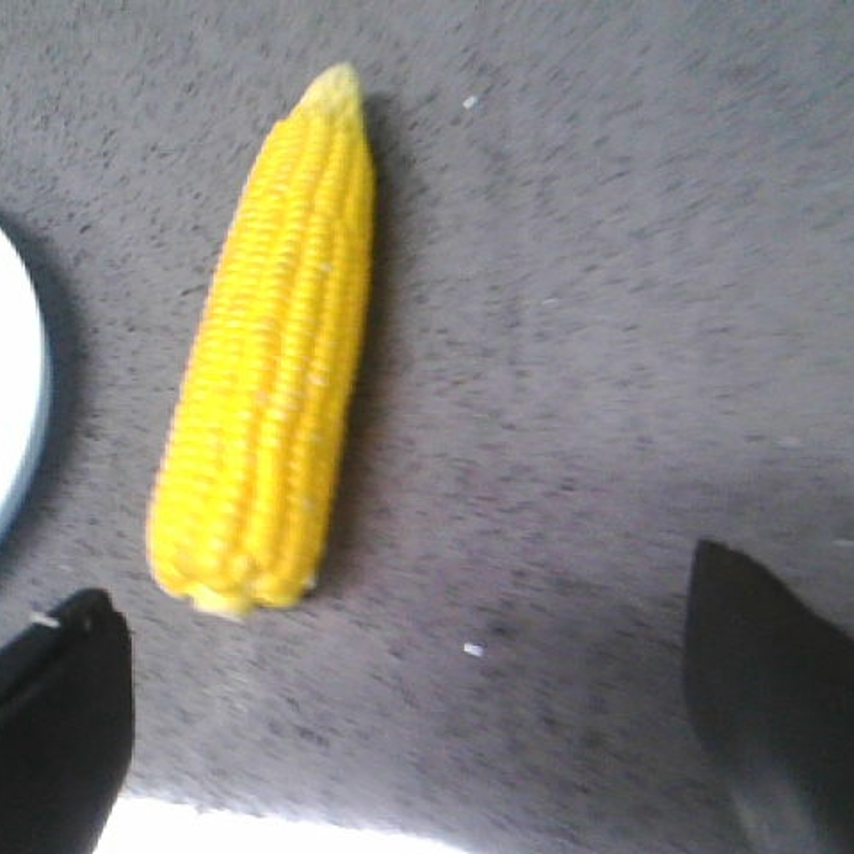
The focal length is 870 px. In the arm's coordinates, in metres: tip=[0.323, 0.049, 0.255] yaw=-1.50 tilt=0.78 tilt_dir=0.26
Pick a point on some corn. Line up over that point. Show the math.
Corn: pixel (249, 467)
Spot straight below the gripper: (513, 715)
Error right in the picture ≈ -0.061 m
Error up in the picture ≈ 0.059 m
Picture right, in the arm's axes = (cos(yaw), sin(yaw)) = (cos(-1.50), sin(-1.50)) = (0.071, -0.997)
Picture up, in the arm's axes = (-sin(yaw), cos(yaw)) = (0.997, 0.071)
Move = error right × picture right + error up × picture up = -0.061 × (0.071, -0.997) + 0.059 × (0.997, 0.071) = (0.054, 0.065) m
Goal = tip + move = (0.323, 0.049) + (0.054, 0.065) = (0.377, 0.114) m
Length of the move = √(0.054² + 0.065²) = 0.085 m
Already lined up (within 0.02 m)? 0.085 ≥ 0.02, so no
